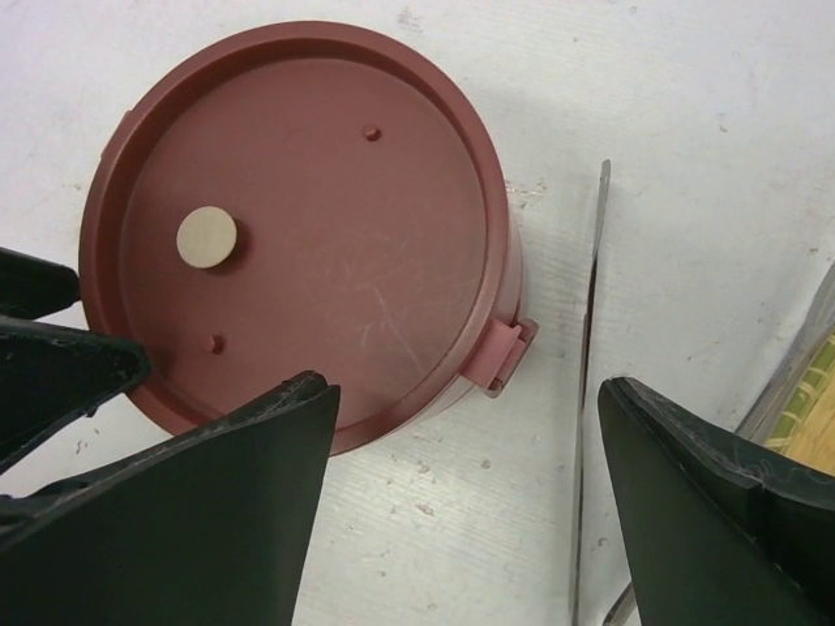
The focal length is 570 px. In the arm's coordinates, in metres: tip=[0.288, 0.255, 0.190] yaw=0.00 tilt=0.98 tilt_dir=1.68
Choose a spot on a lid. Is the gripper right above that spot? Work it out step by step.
Lid: pixel (294, 231)
Going straight down, the gripper lands at: (478, 379)
Gap right in the image ≈ -0.063 m
Gap up in the image ≈ 0.048 m
Image right, in the arm's axes = (cos(yaw), sin(yaw)) = (cos(0.00), sin(0.00)) = (1.000, 0.000)
Image up, in the arm's axes = (-sin(yaw), cos(yaw)) = (0.000, 1.000)
Move = gap right × image right + gap up × image up = -0.063 × (1.000, 0.000) + 0.048 × (0.000, 1.000) = (-0.063, 0.048) m
Goal = tip + move = (0.288, 0.255) + (-0.063, 0.048) = (0.225, 0.303) m
Distance to move = √((-0.063)² + 0.048²) = 0.079 m
Lined up (within 0.02 m)? 0.079 ≥ 0.02, so no
